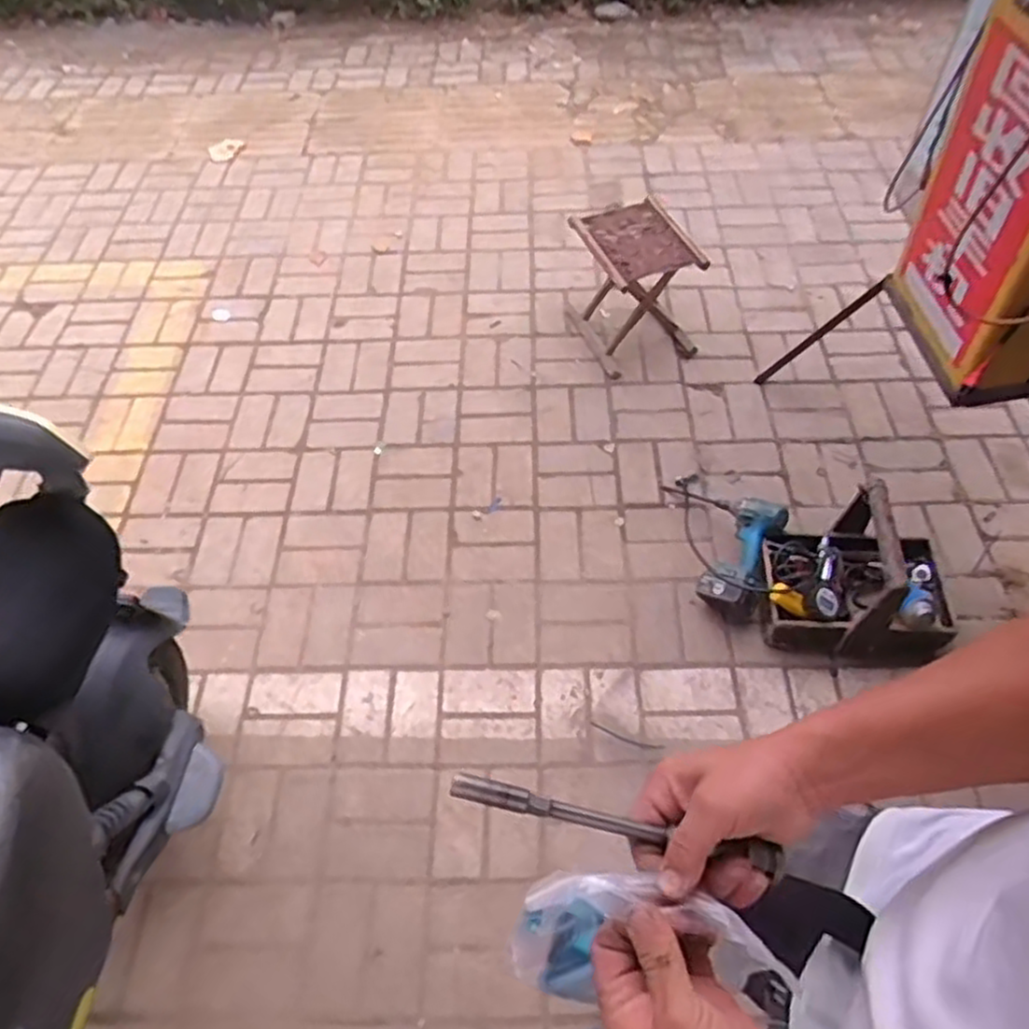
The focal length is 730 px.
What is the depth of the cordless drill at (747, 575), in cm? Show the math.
Endpoints: (758, 499), (729, 624)
Physical span ≈ 26.8 cm
Apparent span = √((758 - 729)² + (624 - 499)²) = 128 px
Depth = focal length · physical span / apparent span = 730 · 26.8 / 128 = 152.8 cm
